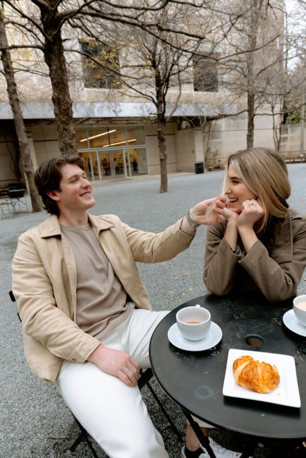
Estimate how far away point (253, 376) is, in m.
0.957
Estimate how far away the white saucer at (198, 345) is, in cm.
124.2
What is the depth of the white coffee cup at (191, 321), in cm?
122.4
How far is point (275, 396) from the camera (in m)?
0.963
